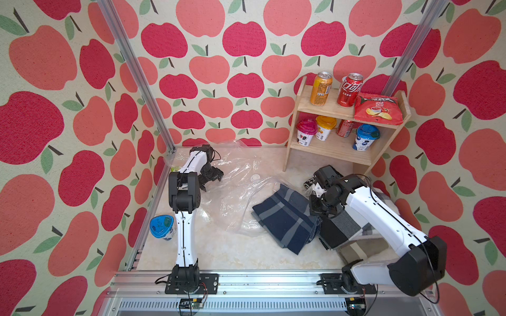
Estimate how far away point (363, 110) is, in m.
0.716
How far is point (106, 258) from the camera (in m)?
0.713
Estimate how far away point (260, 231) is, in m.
0.888
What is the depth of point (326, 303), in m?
0.720
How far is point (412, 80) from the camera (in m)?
0.828
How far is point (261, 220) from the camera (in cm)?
88.8
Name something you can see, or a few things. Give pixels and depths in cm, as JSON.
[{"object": "black white check scarf", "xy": [336, 231], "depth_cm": 81.0}, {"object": "black white houndstooth scarf", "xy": [338, 174], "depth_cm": 105.0}, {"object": "pink lid cup", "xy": [306, 128], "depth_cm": 87.1}, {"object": "blue lid cup on shelf", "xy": [366, 134], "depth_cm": 84.6}, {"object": "yellow lid cup", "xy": [324, 124], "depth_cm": 89.1}, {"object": "wooden two-tier shelf", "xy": [339, 149], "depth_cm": 93.8}]
